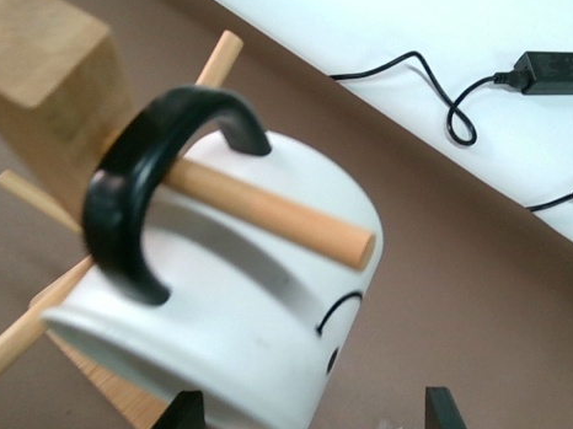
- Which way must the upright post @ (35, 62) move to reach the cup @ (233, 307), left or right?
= right
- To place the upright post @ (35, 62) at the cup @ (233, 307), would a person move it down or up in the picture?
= down
